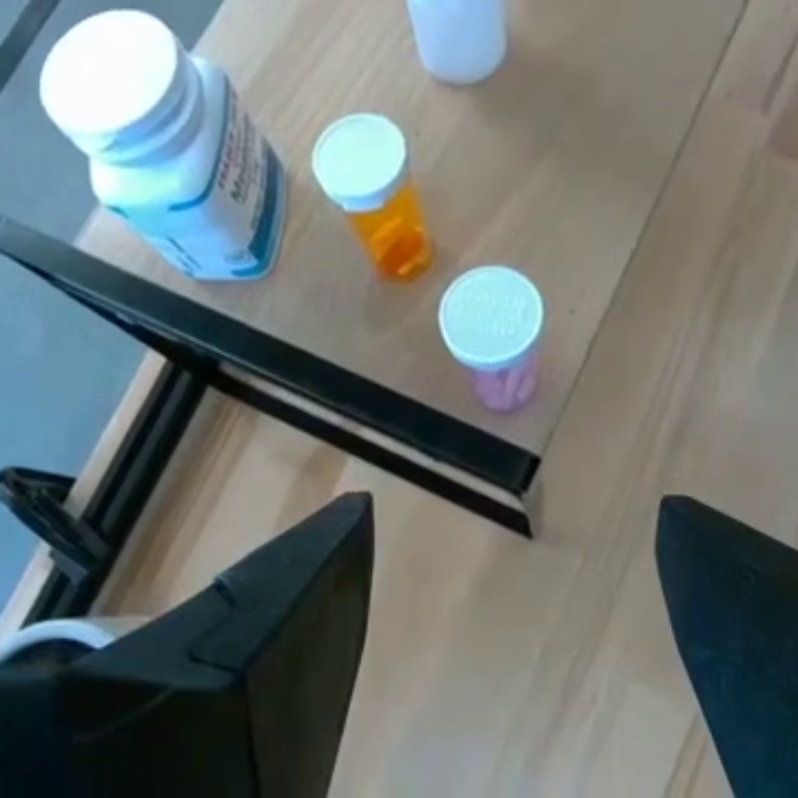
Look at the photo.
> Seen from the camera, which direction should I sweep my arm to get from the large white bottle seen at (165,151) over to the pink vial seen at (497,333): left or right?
right
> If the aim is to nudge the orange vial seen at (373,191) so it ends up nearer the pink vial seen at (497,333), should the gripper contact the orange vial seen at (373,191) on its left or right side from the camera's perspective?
left
